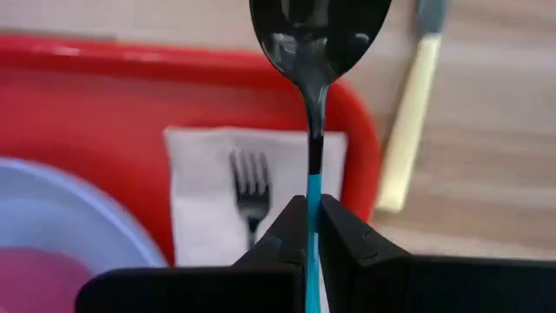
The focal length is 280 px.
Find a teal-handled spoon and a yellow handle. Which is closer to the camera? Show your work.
Teal-handled spoon: at (315, 33), depth ≈ 8.8 cm
Yellow handle: at (400, 155), depth ≈ 18.3 cm
Compare the depths: 8.8 < 18.3
Closer to the camera: teal-handled spoon
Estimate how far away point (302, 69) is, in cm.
9.2
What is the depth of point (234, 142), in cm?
18.7
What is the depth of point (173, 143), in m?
0.186
